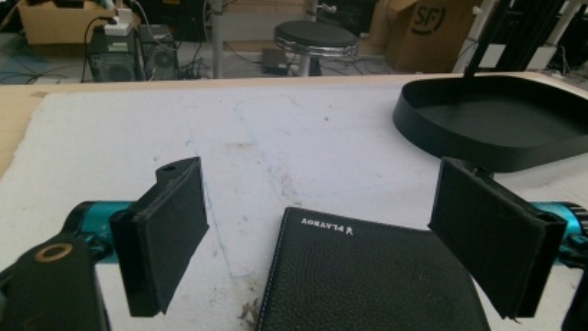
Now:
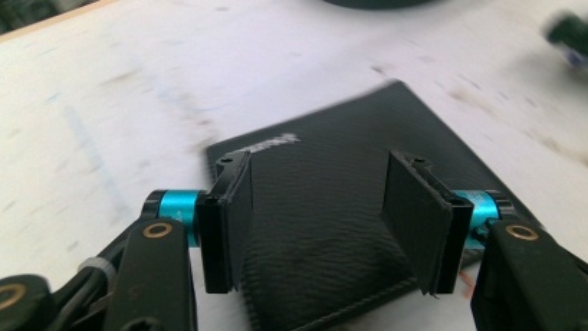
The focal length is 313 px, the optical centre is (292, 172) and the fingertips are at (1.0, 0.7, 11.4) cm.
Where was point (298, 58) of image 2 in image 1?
[379, 179]
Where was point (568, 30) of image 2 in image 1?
out of view
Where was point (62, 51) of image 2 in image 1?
[201, 109]
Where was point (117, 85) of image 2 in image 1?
[237, 150]
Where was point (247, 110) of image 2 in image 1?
[332, 205]
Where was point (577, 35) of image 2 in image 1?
out of view
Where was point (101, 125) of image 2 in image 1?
[219, 177]
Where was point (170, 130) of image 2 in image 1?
[270, 199]
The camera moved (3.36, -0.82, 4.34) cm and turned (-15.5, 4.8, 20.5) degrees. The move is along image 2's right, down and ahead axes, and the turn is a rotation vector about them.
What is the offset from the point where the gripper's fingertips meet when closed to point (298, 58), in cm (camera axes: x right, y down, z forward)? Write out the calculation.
Same point in image 1: (379, 179)
Lens distortion: small
With the camera's turn undone = (379, 179) rotated by (15.5, -4.8, -20.5) degrees = (336, 68)
Shift in x = 336 - 298 = 38 px
Pixels from centre = 336 - 292 = 44 px
Depth = (focal length × move right - pixels from centre × move ahead) / shift = (313 × 3.36 - 44 × 4.34) / 38 = (1051.68 - 190.96) / 38 = 860.72 / 38 = 22.7 cm
Right of the camera = (x - centre x) × depth / focal length = (298 - 292) × 22.7 / 313 = 0.4 cm
Down from the camera = (y - centre y) × depth / focal length = (58 - 172) × 22.7 / 313 = -8.3 cm
Offset = (right, down, depth) - fingertips = (0.4, -8.3, 22.7) - (1.0, 0.7, 11.4) = (-0.6, -9.0, 11.3) cm
Would the fingertips close on that exact spot? no
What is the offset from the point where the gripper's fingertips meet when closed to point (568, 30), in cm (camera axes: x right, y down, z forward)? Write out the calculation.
Same point in image 1: out of view, so can't triangulate
Estimated depth ≈ 17.1 cm
Right of the camera = (x - centre x) × depth / focal length = (568 - 292) × 17.1 / 313 = 15.1 cm
Down from the camera = (y - centre y) × depth / focal length = (30 - 172) × 17.1 / 313 = -7.8 cm
Offset = (right, down, depth) - fingertips = (15.1, -7.8, 17.1) - (1.0, 0.7, 11.4) = (14.1, -8.5, 5.7) cm
Would the fingertips close on that exact spot? no
